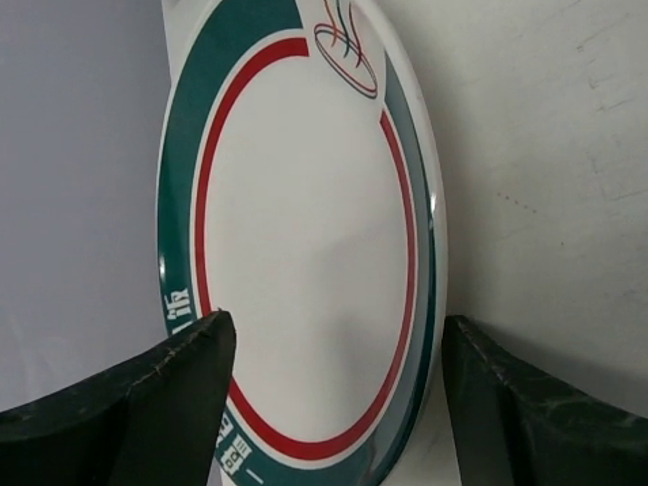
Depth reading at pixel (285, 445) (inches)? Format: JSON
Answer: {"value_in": 8.2}
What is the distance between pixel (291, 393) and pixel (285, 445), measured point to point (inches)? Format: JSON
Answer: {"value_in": 1.0}
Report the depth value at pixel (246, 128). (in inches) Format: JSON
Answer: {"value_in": 9.4}
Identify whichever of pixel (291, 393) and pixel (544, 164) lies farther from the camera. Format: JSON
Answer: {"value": "pixel (291, 393)"}
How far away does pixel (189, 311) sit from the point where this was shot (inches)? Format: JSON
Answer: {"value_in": 10.8}
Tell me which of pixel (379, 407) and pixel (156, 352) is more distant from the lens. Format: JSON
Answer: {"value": "pixel (379, 407)"}
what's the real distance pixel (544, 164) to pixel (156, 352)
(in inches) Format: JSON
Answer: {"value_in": 3.9}
